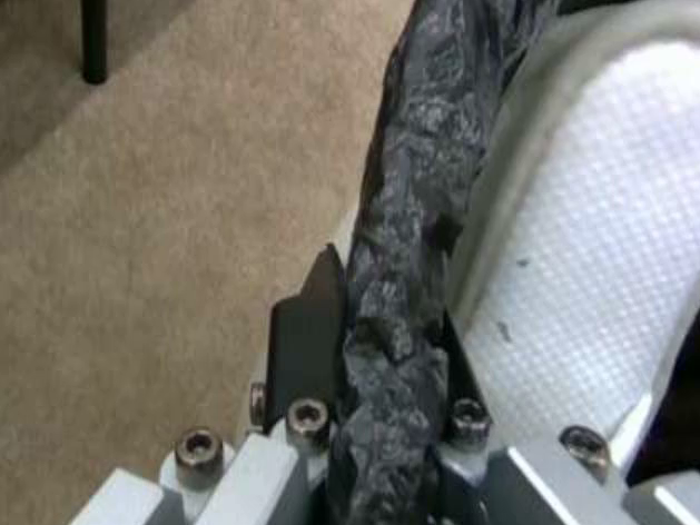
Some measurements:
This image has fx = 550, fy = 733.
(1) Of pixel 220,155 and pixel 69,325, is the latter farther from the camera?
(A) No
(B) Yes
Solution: A
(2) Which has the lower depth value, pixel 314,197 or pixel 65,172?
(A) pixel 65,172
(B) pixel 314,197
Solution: A
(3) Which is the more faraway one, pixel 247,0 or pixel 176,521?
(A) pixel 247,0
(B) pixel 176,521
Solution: A
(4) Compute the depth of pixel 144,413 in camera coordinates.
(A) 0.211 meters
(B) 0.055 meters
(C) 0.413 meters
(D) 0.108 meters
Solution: C
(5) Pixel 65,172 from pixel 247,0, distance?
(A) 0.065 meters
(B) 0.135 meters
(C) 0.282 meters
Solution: C
